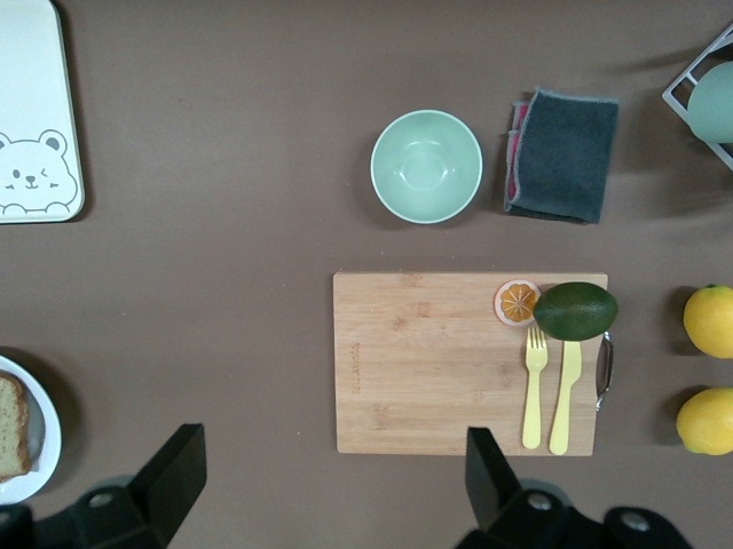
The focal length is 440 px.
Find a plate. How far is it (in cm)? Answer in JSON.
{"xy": [44, 428], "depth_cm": 59.1}
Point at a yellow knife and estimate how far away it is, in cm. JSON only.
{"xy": [570, 348], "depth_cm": 53.8}
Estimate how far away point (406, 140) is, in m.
0.51
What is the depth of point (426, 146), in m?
0.51
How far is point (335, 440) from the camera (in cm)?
59.0
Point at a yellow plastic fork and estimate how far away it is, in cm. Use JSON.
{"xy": [535, 360], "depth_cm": 53.7}
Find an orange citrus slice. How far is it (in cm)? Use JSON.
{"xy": [515, 300], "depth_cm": 53.0}
